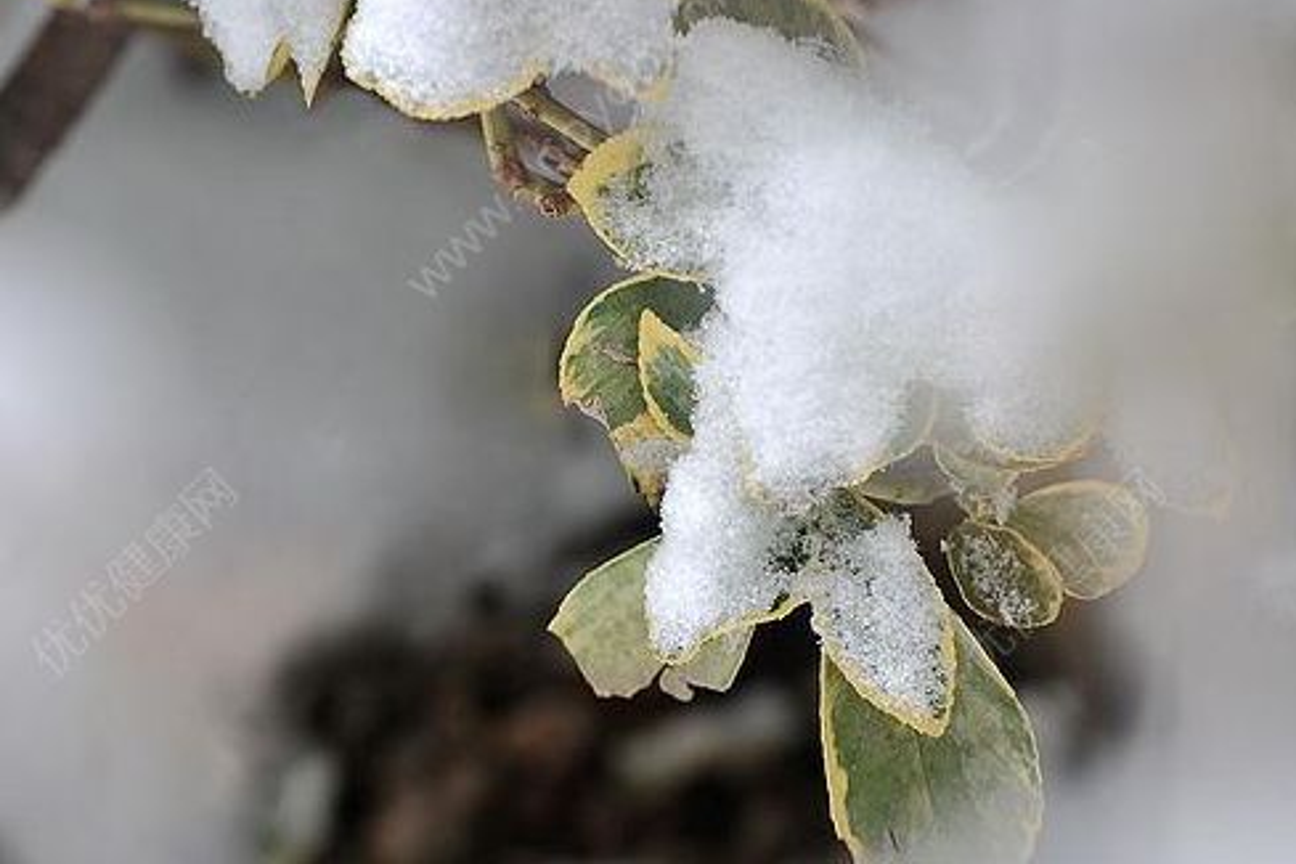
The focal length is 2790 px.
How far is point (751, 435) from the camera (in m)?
0.365
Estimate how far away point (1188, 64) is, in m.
0.470
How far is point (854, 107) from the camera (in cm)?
38.5
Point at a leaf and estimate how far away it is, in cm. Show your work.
Pixel: (881, 613)
Edges: (833, 499), (934, 735)
Span in pixels = √((934 - 833)² + (735 - 499)²) = 257 px
True span ≈ 3.5 cm
Depth = focal length × true span / span in pixels = 2790 × 3.5 / 257 = 38.0 cm
